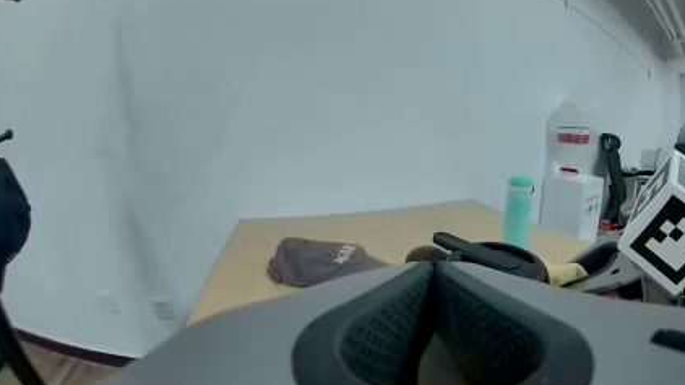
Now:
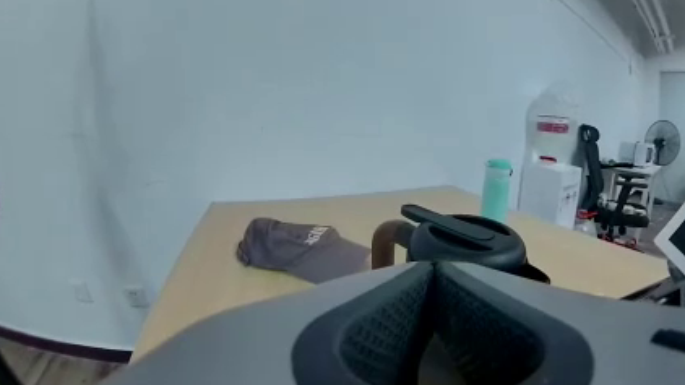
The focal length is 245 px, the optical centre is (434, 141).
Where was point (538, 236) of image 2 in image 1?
[558, 251]
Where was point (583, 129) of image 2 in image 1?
[604, 138]
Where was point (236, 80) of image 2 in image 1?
[262, 102]
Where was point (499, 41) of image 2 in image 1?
[516, 54]
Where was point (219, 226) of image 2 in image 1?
[249, 244]
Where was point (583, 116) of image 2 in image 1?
[604, 124]
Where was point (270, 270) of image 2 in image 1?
[300, 287]
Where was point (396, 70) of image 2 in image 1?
[417, 88]
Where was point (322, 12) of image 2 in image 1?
[343, 34]
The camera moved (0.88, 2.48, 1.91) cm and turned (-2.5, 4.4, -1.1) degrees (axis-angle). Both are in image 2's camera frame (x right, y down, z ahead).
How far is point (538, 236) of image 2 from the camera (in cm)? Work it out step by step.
Same point in image 1: (558, 251)
Lens distortion: too large to triangulate
Depth by eye ≈ 65.0 cm
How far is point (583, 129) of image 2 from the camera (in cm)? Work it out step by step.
Same point in image 1: (604, 138)
Lens distortion: too large to triangulate
Depth by eye ≈ 208.1 cm
